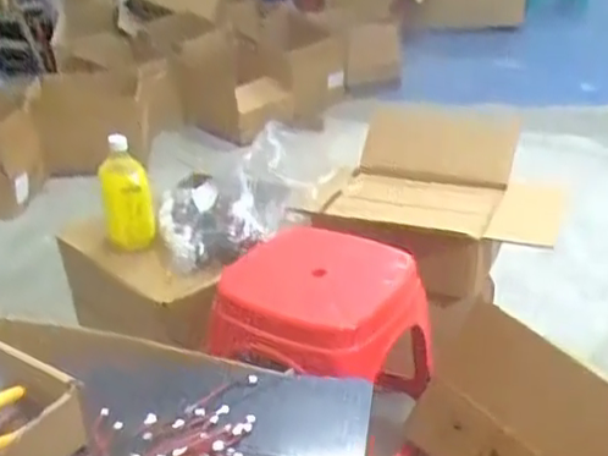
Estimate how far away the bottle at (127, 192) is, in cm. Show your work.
Opposite edges: (116, 133), (134, 251)
Actual size ≈ 21.0 cm
Size in the image = sqrt((134 - 116)^2 + (251 - 133)^2) = 119 px
Focal length ≈ 760 px
Distance from the camera = focal length * actual size / size in the image = 760 * 21.0 / 119 = 134.1 cm
